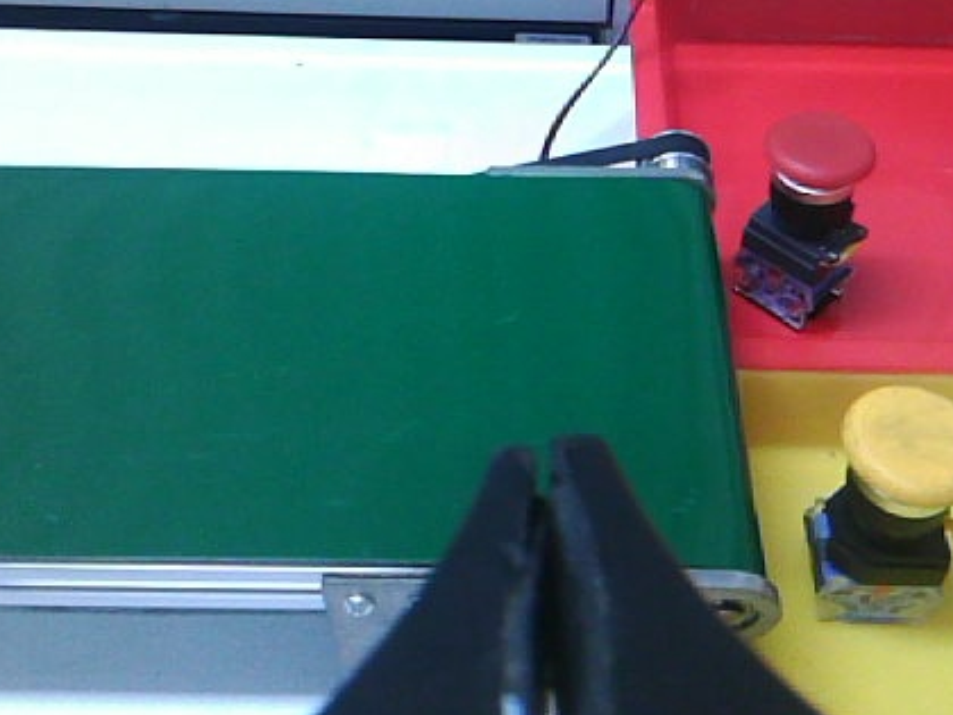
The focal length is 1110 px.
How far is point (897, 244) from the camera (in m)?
0.460
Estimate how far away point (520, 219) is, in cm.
37.0
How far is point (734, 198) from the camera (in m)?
0.481
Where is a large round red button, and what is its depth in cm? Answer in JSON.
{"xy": [820, 150], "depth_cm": 38.3}
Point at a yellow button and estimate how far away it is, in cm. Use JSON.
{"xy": [915, 446], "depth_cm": 29.4}
